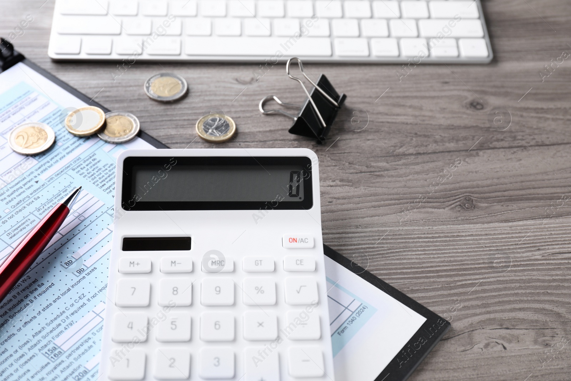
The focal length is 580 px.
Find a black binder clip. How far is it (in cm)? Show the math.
Pixel: (312, 106)
Edge pixels: (286, 72), (331, 124)
Apparent size = √((331 - 286)² + (124 - 72)²) = 69 px
Actual size ≈ 3.9 cm
Depth = focal length · actual size / apparent size = 580 · 3.9 / 69 = 32.8 cm
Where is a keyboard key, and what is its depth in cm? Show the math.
Pixel: (256, 46)
Edge pixels: (185, 45), (331, 47)
Apparent size = √((331 - 185)² + (47 - 45)²) = 146 px
Actual size ≈ 8.9 cm
Depth = focal length · actual size / apparent size = 580 · 8.9 / 146 = 35.4 cm
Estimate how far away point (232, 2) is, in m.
0.366
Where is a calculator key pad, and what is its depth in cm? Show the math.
Pixel: (129, 326)
Edge pixels: (111, 334), (148, 320)
Apparent size = √((148 - 111)² + (334 - 320)²) = 40 px
Actual size ≈ 1.7 cm
Depth = focal length · actual size / apparent size = 580 · 1.7 / 40 = 24.6 cm
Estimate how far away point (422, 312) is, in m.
0.285
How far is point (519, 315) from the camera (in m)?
0.290
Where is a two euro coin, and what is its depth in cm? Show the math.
Pixel: (31, 138)
Edge pixels: (8, 141), (55, 135)
Apparent size = √((55 - 8)² + (141 - 135)²) = 47 px
Actual size ≈ 2.6 cm
Depth = focal length · actual size / apparent size = 580 · 2.6 / 47 = 32.1 cm
